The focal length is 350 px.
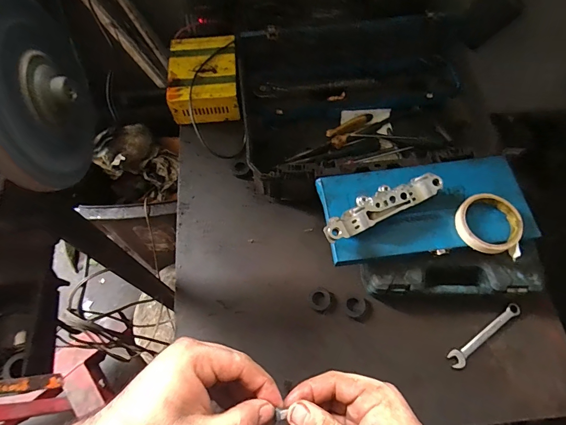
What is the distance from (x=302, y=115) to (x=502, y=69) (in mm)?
817

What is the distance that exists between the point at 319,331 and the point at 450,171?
13.88 inches

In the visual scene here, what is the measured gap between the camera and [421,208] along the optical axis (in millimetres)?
563

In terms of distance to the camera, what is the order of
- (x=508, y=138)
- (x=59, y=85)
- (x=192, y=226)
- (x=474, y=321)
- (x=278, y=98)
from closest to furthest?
1. (x=59, y=85)
2. (x=474, y=321)
3. (x=192, y=226)
4. (x=278, y=98)
5. (x=508, y=138)

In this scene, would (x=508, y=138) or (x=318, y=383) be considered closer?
(x=318, y=383)

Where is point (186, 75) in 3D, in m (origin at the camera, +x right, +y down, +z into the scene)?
(-0.197, -0.280, 0.722)

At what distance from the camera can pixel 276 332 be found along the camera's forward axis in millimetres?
610

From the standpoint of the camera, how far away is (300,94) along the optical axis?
727mm

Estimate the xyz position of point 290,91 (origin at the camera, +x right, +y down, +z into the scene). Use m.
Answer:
(0.016, -0.247, 0.723)

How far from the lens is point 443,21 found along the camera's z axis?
28.71 inches

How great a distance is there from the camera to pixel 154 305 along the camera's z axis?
1.170 metres

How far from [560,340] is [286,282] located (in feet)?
1.463

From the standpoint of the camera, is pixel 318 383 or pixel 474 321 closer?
pixel 318 383

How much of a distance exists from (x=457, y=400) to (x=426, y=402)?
45 mm

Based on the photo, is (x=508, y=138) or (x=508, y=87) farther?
(x=508, y=138)

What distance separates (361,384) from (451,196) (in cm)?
40.2

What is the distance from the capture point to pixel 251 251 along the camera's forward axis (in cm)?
64.6

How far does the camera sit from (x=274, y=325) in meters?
0.614

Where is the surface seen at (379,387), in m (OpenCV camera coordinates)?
(0.073, 0.132, 0.266)

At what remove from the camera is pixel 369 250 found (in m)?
0.530

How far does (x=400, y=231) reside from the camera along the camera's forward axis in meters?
0.546

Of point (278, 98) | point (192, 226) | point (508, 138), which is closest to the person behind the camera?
point (192, 226)

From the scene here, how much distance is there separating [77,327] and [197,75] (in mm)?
498
